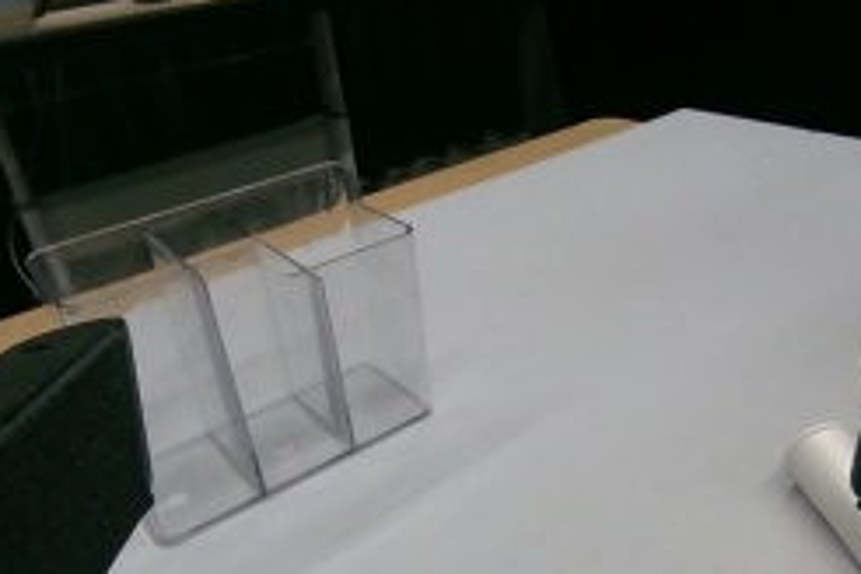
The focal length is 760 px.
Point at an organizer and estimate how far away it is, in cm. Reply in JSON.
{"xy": [253, 281], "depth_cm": 26.3}
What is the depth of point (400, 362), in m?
0.317
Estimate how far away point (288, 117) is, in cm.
226.4
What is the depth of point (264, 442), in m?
0.295
